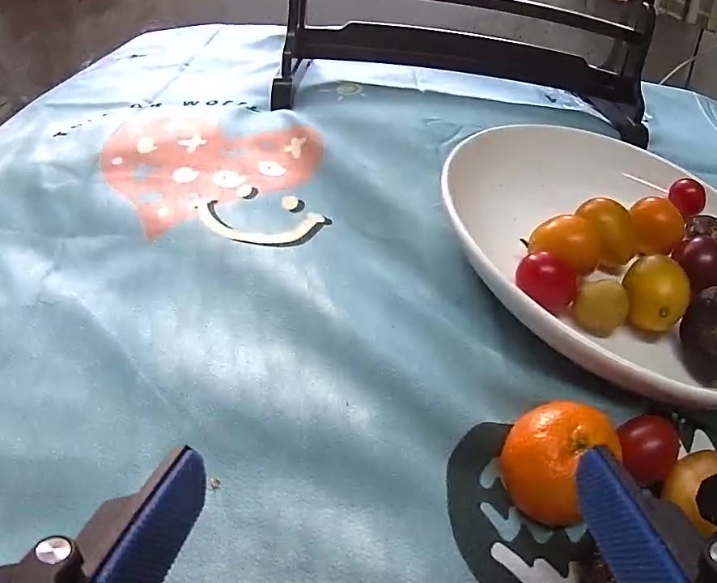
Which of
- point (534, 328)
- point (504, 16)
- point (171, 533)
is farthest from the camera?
point (504, 16)

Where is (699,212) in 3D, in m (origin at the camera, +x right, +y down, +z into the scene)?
(0.244, -0.060, 0.295)

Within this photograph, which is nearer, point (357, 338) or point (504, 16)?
point (357, 338)

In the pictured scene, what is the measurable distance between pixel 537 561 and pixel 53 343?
22.4 cm

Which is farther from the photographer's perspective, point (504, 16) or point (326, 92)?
point (504, 16)

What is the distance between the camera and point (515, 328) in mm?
232

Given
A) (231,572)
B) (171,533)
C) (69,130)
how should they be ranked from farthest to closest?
(69,130)
(231,572)
(171,533)

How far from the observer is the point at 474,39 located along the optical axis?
1.422ft

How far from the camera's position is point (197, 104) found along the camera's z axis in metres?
0.392

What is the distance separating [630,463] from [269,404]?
0.473 feet

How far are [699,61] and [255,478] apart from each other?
131.3 cm

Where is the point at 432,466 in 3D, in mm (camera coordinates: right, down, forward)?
(27, 66, 177)

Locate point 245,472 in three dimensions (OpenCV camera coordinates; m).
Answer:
(-0.042, 0.066, 0.171)

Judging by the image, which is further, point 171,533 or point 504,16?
point 504,16

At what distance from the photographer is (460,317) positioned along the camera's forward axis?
235mm

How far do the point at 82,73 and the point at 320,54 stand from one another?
0.888ft

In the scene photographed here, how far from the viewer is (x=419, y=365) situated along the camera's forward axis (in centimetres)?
21.0

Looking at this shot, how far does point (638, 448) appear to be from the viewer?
16.3cm

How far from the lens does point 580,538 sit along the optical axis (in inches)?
6.23

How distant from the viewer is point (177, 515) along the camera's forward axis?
0.317ft

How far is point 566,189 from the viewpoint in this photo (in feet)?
1.083

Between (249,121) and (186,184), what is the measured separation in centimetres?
9.6

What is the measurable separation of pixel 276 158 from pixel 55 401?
21.6 cm
